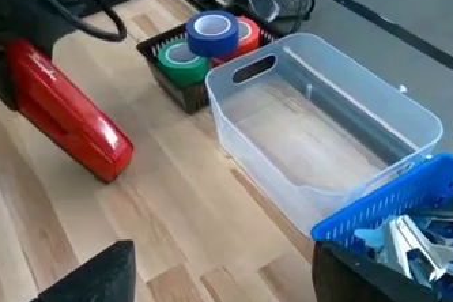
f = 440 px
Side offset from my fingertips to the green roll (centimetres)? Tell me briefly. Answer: Close to 1.6 centimeters left.
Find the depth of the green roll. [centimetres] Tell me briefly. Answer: About 50.9 centimeters from the camera.
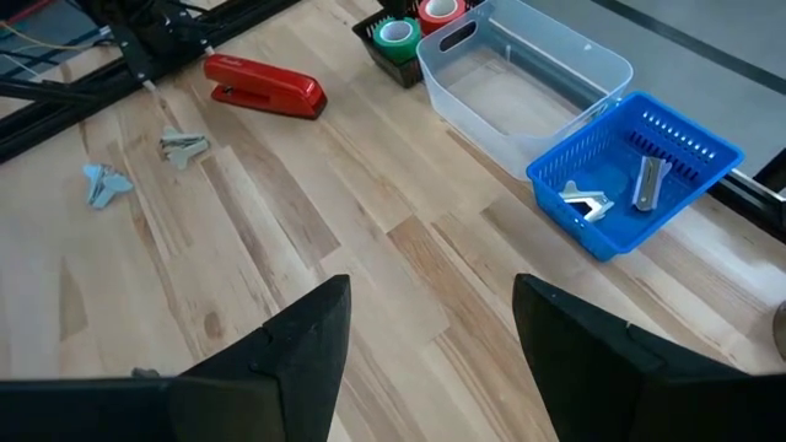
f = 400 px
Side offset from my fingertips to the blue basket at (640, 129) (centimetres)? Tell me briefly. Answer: Close to 23.9 centimeters right.
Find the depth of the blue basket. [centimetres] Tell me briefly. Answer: About 41.0 centimeters from the camera.
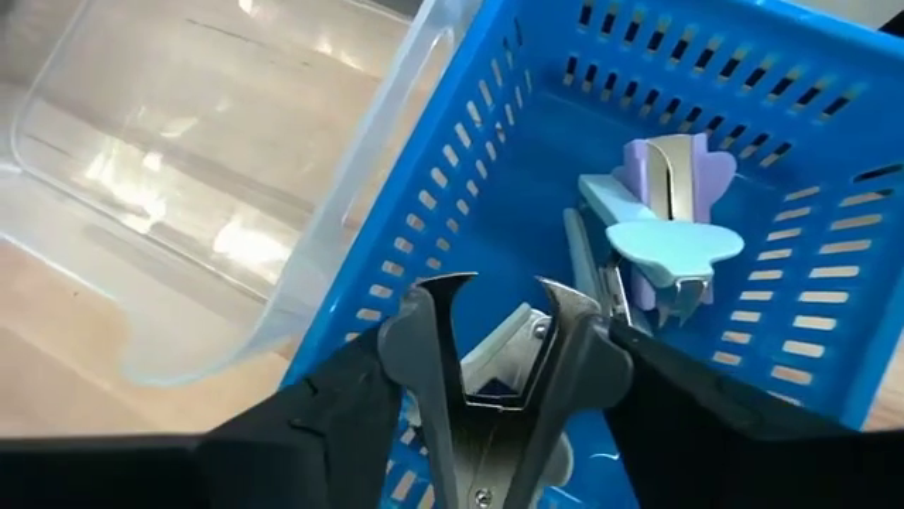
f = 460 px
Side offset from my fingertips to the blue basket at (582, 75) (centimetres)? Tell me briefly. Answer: Close to 3.0 centimeters right.
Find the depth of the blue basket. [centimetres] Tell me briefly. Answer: About 15.0 centimeters from the camera.
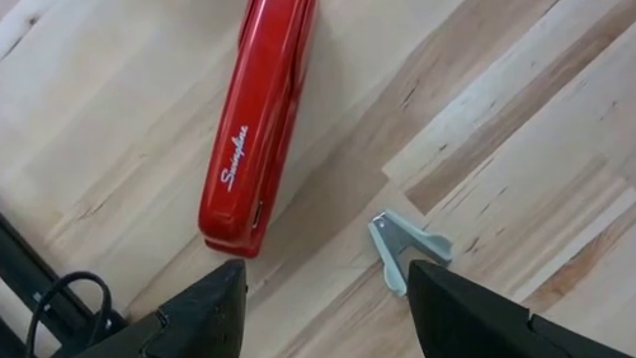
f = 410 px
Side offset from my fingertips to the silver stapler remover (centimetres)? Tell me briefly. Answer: Close to 6.4 centimeters right.
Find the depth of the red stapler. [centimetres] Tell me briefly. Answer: About 23.3 centimeters from the camera.
